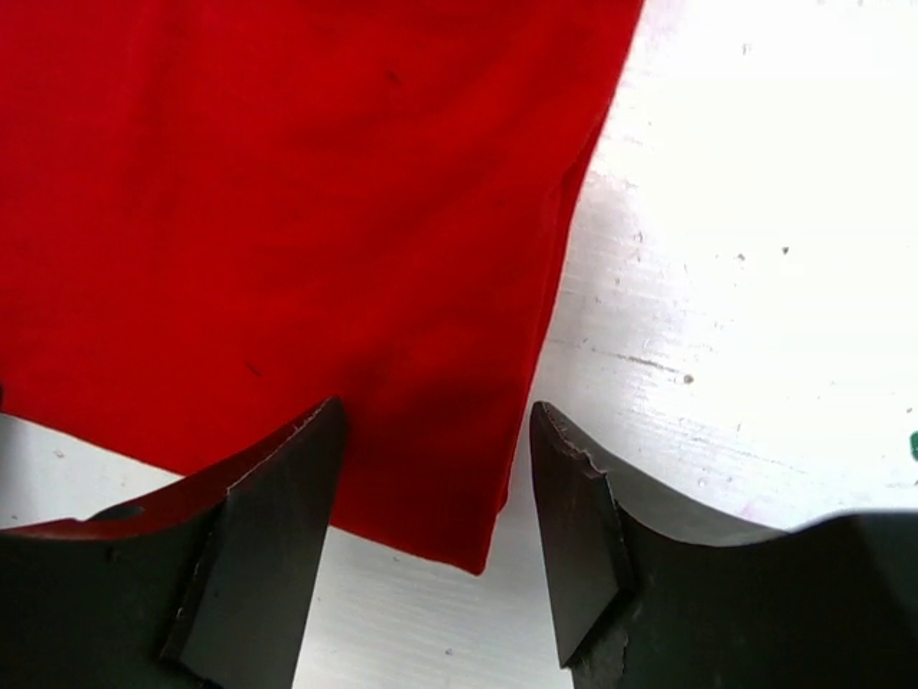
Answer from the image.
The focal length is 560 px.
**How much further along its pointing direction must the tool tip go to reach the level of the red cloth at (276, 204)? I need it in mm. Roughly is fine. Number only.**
52

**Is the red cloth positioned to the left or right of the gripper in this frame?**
left

